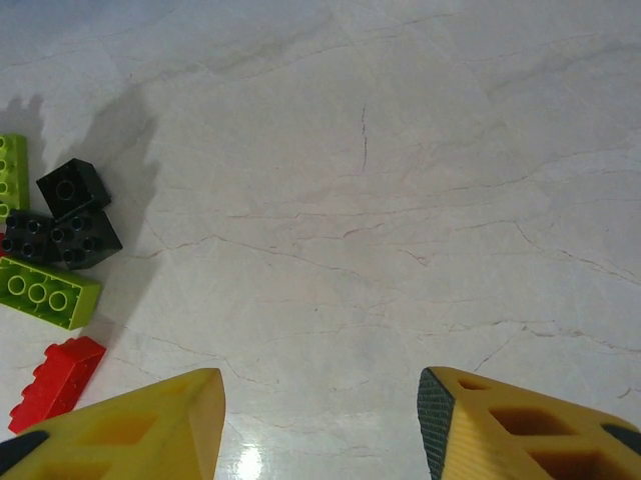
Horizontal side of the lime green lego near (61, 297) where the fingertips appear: right
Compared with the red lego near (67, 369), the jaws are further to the right in the image.
